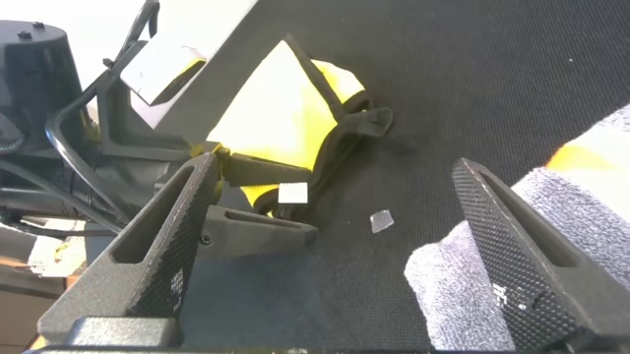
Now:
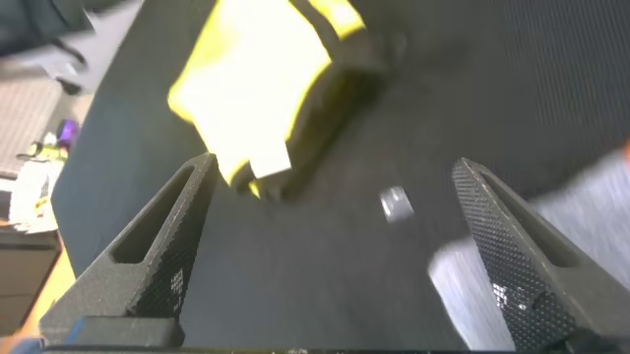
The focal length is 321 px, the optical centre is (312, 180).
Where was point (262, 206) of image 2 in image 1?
[271, 225]
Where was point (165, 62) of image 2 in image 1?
[209, 116]
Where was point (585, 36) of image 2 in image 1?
[523, 98]
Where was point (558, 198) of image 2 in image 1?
hidden
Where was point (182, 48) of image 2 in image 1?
[224, 106]
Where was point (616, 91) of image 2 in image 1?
[545, 134]
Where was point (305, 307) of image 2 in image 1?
[298, 308]
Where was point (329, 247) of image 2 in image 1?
[324, 256]
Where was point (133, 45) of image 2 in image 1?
[184, 104]
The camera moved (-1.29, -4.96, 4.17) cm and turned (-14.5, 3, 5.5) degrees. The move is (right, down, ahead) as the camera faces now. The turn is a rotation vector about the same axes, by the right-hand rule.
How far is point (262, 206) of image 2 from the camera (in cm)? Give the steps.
In image 1: (271, 225)
Lens distortion: small
Without the rotation = (271, 225) rotated by (14.5, -3, -5.5) degrees = (255, 148)
Parallax in y = 148 - 206 = -58 px
Pixels from centre = 148 - 180 = -32 px
Depth = (focal length * move down - pixels from centre * move ahead) / parallax = (321 * (-4.96) - (-32) * 4.17) / (-58) = (-1592.16 - (-133.44)) / (-58) = -1458.72 / (-58) = 25.2 cm
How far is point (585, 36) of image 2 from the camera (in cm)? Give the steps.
In image 1: (523, 98)
Lens distortion: small
Without the rotation = (523, 98) rotated by (14.5, -3, -5.5) degrees = (508, -14)
Parallax in x = 508 - 585 = -77 px
Pixels from centre = 508 - 312 = 196 px
Depth = (focal length * move right - pixels from centre * move ahead) / parallax = (321 * (-1.29) - 196 * 4.17) / (-77) = (-414.09 - 817.32) / (-77) = -1231.41 / (-77) = 16.0 cm
